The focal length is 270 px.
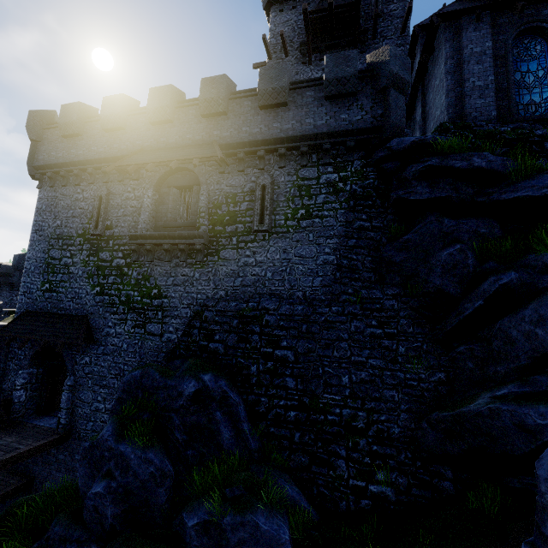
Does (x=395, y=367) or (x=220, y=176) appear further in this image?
(x=220, y=176)

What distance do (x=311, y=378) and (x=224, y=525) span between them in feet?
16.1

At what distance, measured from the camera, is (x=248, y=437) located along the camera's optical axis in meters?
9.38

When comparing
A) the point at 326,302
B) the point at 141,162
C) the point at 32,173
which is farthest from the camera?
the point at 32,173

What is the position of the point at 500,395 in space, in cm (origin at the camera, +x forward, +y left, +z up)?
(680, -562, -301)

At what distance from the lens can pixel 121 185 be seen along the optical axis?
14.9 metres

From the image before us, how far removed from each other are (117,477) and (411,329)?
10.3 meters

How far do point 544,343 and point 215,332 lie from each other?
10.4 meters

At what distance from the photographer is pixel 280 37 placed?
1859 centimetres

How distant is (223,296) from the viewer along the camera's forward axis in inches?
485

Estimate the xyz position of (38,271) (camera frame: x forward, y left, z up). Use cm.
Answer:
(1546, 1326, 12)

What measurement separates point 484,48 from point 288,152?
8420 mm

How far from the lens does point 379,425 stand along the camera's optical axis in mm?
9078

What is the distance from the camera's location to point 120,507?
776 centimetres

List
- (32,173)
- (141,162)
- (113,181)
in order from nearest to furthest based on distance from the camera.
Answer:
(141,162)
(113,181)
(32,173)

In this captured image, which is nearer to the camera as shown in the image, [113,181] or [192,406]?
[192,406]

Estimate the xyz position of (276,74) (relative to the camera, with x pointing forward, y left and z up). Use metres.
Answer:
(12.31, -0.10, 8.98)

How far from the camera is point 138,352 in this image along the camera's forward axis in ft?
42.7

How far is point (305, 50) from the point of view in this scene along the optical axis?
63.2 ft

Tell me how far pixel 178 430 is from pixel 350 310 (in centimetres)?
728

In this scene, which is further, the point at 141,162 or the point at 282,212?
the point at 141,162

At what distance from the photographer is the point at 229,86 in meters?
13.5

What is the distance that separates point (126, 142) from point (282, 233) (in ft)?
33.5
